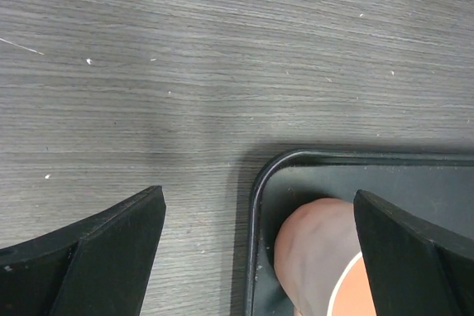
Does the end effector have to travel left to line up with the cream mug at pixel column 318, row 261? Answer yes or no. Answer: No.
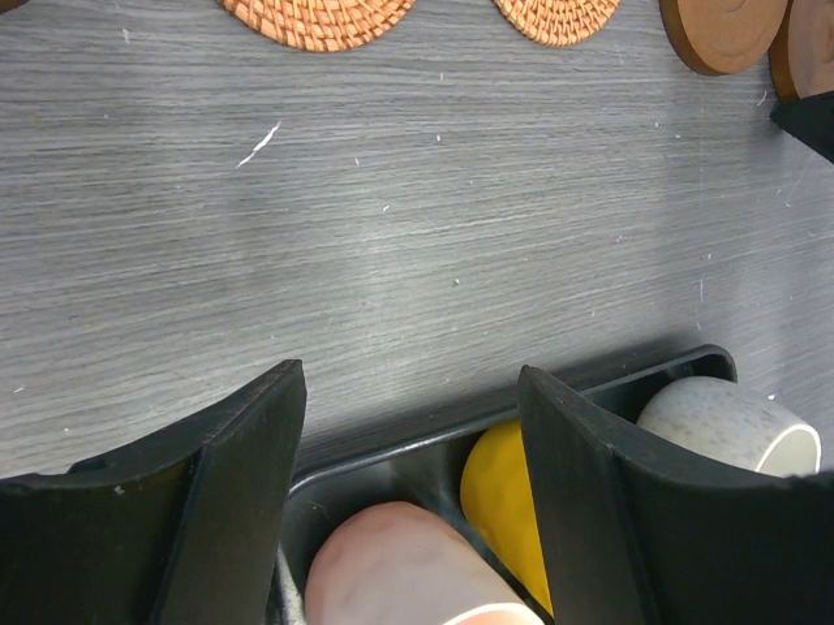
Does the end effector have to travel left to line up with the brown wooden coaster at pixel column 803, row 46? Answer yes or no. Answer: No.
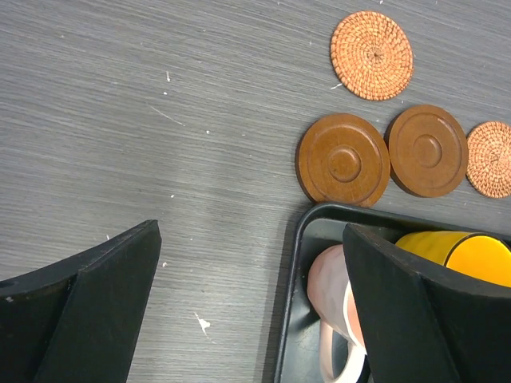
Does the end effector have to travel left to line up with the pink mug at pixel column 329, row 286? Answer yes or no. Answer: No.
